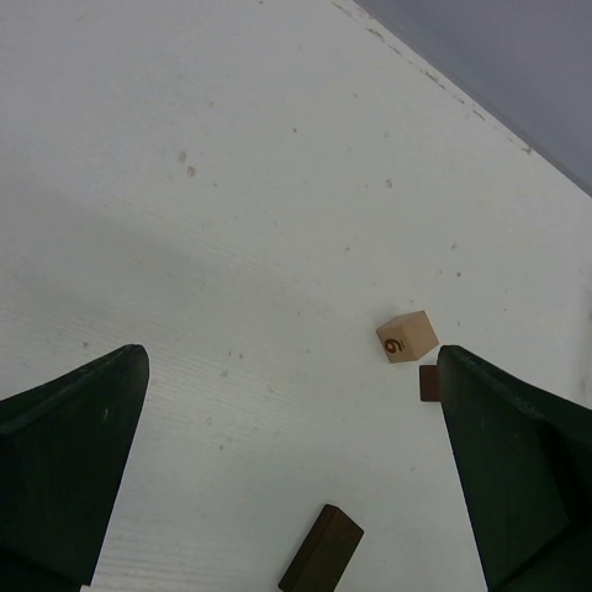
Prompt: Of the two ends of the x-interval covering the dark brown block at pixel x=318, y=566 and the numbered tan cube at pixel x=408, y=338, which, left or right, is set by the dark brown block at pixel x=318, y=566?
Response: left

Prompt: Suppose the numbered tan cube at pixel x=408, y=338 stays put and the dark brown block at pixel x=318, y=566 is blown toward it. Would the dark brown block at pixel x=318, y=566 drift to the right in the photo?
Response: yes

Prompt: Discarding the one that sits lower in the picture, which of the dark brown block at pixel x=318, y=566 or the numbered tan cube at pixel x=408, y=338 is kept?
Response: the numbered tan cube

